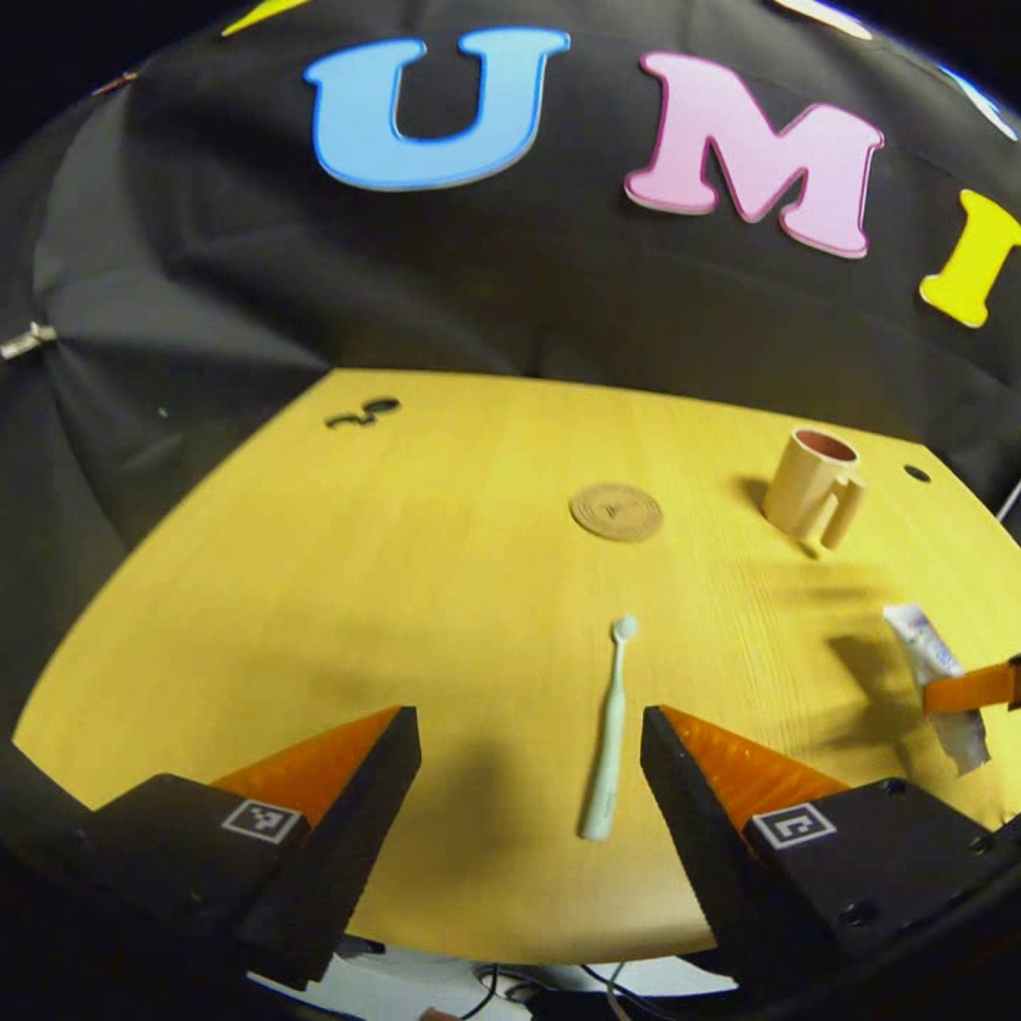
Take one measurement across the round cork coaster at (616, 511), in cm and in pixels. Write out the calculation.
Real size ≈ 8.8 cm
Edge pixels: (571, 513), (662, 513)
Apparent size = 662 - 571 = 91 px
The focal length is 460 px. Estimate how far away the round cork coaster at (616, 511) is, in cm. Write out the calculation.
Distance from the camera = focal length * real size / apparent size = 460 * 8.8 / 91 = 44.5 cm
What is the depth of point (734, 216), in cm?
42.9
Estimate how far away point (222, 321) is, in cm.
49.8
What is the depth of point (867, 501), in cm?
47.6
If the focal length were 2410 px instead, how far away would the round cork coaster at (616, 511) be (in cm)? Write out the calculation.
Distance from the camera = focal length * real size / apparent size = 2410 * 8.8 / 91 = 233.1 cm
